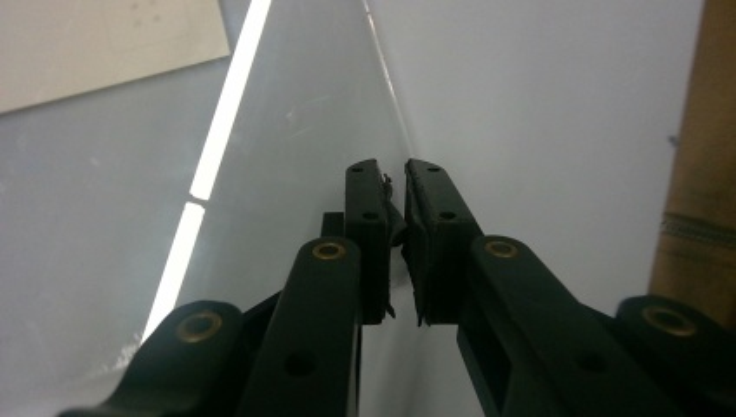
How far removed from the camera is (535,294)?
6.4 cm

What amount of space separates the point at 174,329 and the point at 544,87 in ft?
0.406

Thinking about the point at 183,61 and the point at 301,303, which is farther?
the point at 183,61

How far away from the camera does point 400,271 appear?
104 mm

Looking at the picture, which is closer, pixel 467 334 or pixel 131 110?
pixel 467 334

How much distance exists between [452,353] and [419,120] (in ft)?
0.238

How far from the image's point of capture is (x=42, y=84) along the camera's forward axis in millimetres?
120

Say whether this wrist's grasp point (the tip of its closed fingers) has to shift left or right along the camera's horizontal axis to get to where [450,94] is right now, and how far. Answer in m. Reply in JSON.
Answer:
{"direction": "right", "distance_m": 0.022}

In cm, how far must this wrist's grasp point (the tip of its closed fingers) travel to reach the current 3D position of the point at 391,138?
2.2

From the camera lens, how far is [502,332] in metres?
0.062

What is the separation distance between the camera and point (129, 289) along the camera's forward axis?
0.112m

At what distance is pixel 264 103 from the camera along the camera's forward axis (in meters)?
0.121

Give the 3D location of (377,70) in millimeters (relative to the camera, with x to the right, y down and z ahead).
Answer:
(3, -45, 123)

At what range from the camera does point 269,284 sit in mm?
114

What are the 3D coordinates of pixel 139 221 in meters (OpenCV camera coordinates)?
(-0.070, 0.004, 0.115)

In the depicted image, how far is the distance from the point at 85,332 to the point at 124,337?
1.1 centimetres

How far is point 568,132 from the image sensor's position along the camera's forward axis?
0.397ft

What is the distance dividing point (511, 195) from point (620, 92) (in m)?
0.051

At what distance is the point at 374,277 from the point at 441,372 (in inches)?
1.90

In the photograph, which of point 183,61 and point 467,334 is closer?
point 467,334

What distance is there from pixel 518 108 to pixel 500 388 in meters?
0.089

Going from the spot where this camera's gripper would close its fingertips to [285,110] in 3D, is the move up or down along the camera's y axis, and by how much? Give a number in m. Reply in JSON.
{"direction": "up", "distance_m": 0.027}

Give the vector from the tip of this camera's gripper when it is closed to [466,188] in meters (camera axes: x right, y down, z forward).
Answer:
(0.026, -0.002, 0.011)

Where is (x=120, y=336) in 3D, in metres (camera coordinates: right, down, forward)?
(-0.073, 0.038, 0.111)

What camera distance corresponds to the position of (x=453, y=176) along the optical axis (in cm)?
11.9
